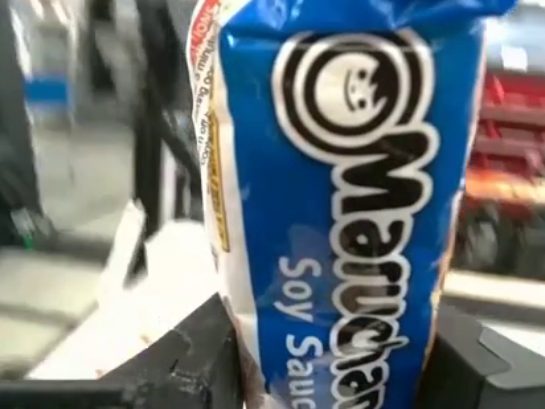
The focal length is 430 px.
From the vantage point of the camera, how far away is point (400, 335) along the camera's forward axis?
0.229ft

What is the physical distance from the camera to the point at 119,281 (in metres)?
0.581

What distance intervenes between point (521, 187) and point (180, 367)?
128.53 inches

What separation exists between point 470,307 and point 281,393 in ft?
2.100

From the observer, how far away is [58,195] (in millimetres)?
3796

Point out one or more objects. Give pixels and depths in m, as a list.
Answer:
- blue soy sauce packet [337,229]: 0.062 m

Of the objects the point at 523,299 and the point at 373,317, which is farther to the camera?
the point at 523,299

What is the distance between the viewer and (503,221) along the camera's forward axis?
2.728 metres

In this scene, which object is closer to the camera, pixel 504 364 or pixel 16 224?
pixel 504 364

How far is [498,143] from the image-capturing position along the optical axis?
3.670 m

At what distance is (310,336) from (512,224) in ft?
9.999

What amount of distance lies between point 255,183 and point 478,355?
0.139 feet

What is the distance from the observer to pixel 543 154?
3439mm

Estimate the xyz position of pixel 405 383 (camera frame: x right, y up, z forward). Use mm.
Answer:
(24, -32, 76)

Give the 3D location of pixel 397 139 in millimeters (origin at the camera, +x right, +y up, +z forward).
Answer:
(16, 8, 55)

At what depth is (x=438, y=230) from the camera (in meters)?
0.062

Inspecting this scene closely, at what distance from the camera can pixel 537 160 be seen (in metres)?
3.248

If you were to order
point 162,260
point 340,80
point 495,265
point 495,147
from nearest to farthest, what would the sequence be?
1. point 340,80
2. point 162,260
3. point 495,265
4. point 495,147
